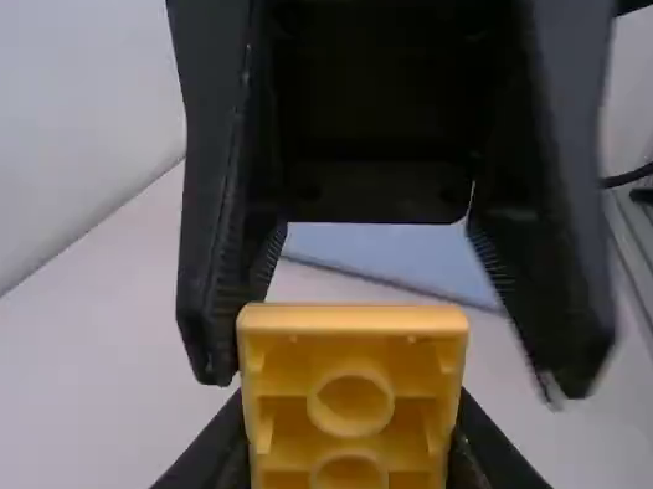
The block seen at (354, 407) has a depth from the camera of 0.072 meters.
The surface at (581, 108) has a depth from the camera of 0.075 meters.
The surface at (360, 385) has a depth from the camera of 0.071 meters.
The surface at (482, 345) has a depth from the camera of 0.518 meters.
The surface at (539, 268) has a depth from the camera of 0.073 meters.
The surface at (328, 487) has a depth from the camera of 0.076 meters.
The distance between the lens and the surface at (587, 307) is 0.059 meters.
